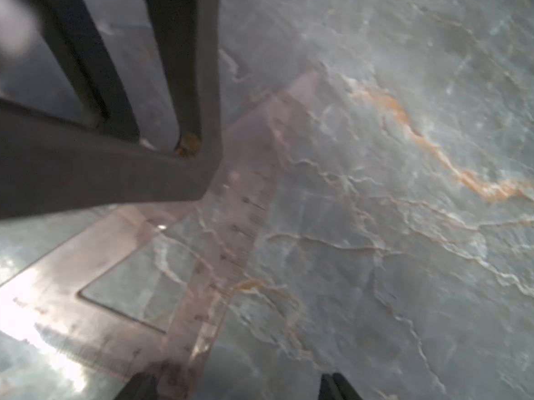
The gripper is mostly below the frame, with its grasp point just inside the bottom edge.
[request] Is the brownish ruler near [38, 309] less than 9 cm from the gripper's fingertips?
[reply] yes
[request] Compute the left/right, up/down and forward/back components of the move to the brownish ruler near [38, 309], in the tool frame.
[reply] 6.0 cm to the left, then 2.5 cm up, then 0.8 cm forward
